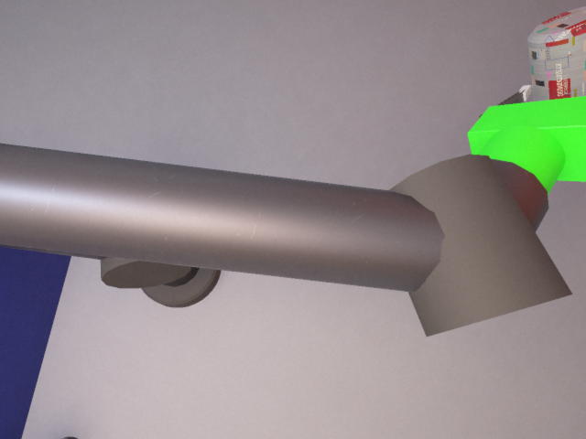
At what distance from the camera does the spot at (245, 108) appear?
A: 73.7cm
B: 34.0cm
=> A
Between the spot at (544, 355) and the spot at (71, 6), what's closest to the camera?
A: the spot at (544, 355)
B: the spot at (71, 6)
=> A
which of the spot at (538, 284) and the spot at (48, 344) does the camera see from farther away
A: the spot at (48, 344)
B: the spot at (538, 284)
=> A
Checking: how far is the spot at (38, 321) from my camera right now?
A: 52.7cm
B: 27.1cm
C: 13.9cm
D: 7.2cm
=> A
